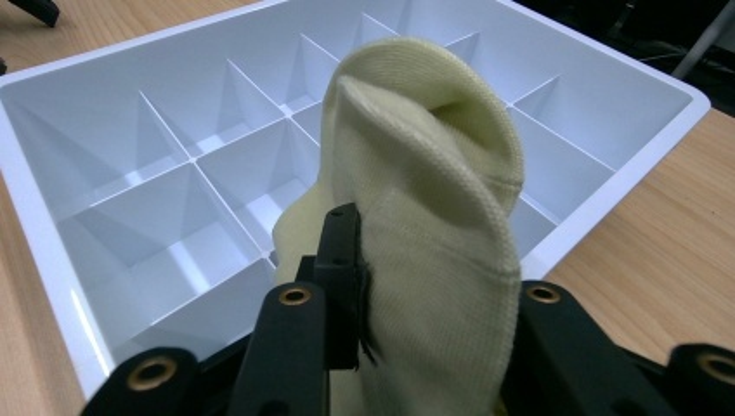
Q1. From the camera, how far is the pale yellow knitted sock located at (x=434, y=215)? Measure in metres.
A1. 0.068

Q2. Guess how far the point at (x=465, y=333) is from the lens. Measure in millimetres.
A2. 62

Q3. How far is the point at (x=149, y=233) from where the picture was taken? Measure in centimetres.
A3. 20.1

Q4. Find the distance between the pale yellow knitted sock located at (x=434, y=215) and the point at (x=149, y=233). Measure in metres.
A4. 0.185

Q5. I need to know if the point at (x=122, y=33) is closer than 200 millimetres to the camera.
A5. No.

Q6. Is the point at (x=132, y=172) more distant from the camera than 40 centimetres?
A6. No.

